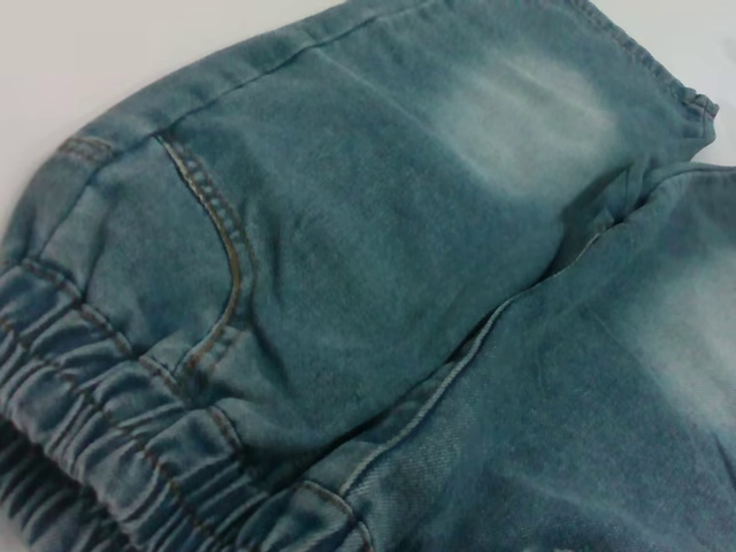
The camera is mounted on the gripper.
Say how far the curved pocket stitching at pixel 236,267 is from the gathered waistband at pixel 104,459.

About 9.8 cm apart.

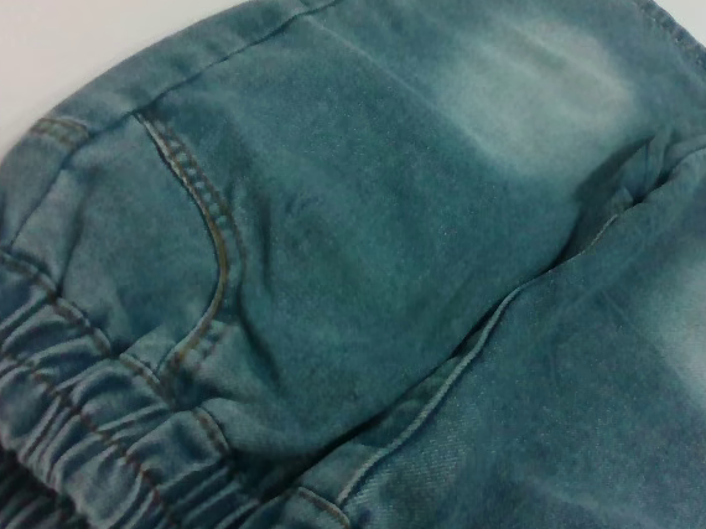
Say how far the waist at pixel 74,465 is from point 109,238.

About 8.3 cm apart.

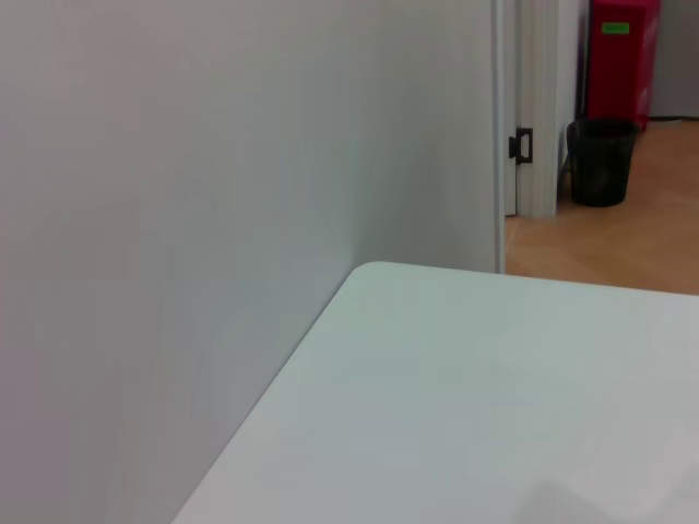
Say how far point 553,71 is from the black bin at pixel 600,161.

About 42.9 cm apart.

